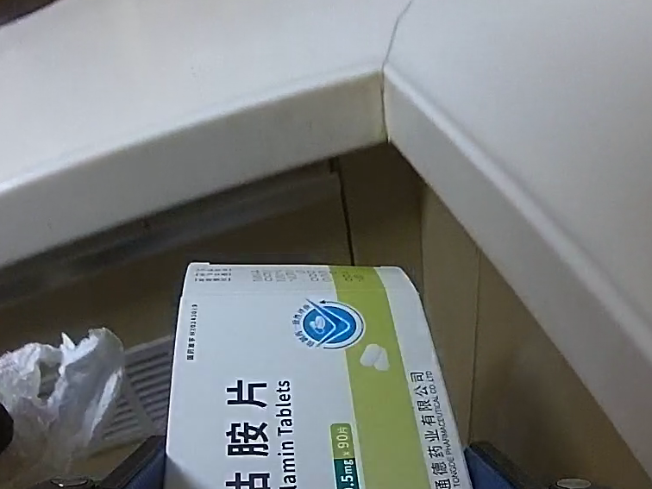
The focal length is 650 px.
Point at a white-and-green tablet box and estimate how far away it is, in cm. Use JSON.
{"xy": [312, 435], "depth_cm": 13.4}
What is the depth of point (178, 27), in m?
0.375
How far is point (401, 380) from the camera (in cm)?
14.6
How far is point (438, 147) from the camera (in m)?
0.247
